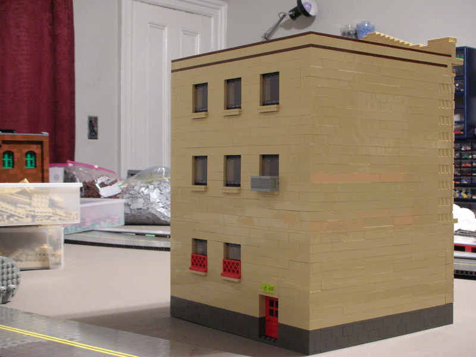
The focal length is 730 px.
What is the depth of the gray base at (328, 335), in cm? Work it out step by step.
Edge pixels: (172, 316), (452, 323)
True size ≈ 35.4 cm
Apparent size = sqrt((452 - 172)^2 + (323 - 316)^2) = 280 px
Depth = focal length * true size / apparent size = 730 * 35.4 / 280 = 92.3 cm
